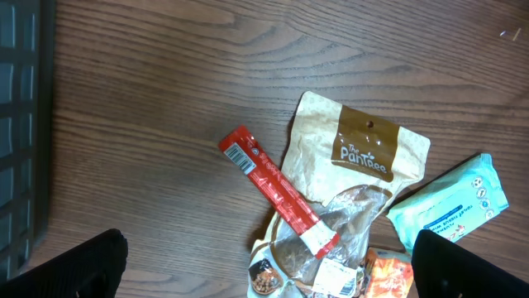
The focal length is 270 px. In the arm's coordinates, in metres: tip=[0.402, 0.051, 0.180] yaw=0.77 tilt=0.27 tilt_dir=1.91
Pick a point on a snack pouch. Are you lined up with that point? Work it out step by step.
Snack pouch: pixel (355, 158)
Spot straight below the gripper: (244, 146)
Offset right in the picture ≈ 0.109 m
Offset up in the picture ≈ -0.010 m
Picture right, in the arm's axes = (cos(yaw), sin(yaw)) = (cos(0.77), sin(0.77)) = (0.718, 0.696)
Picture up, in the arm's axes = (-sin(yaw), cos(yaw)) = (-0.696, 0.718)
Move = offset right × picture right + offset up × picture up = 0.109 × (0.718, 0.696) + (-0.010) × (-0.696, 0.718) = (0.085, 0.069) m
New position = tip + move = (0.402, 0.051) + (0.085, 0.069) = (0.487, 0.120) m
Length of the move = √(0.085² + 0.069²) = 0.109 m
Lined up (within 0.02 m)? 0.109 ≥ 0.02, so no
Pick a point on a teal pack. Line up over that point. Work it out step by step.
Teal pack: pixel (461, 199)
Spot straight below the gripper: (244, 146)
Offset right in the picture ≈ 0.239 m
Offset up in the picture ≈ -0.060 m
Picture right, in the arm's axes = (cos(yaw), sin(yaw)) = (cos(0.77), sin(0.77)) = (0.718, 0.696)
Picture up, in the arm's axes = (-sin(yaw), cos(yaw)) = (-0.696, 0.718)
Move = offset right × picture right + offset up × picture up = 0.239 × (0.718, 0.696) + (-0.060) × (-0.696, 0.718) = (0.213, 0.123) m
New position = tip + move = (0.402, 0.051) + (0.213, 0.123) = (0.615, 0.174) m
Length of the move = √(0.213² + 0.123²) = 0.246 m
Lined up before the move (within 0.02 m)? 0.246 ≥ 0.02, so no
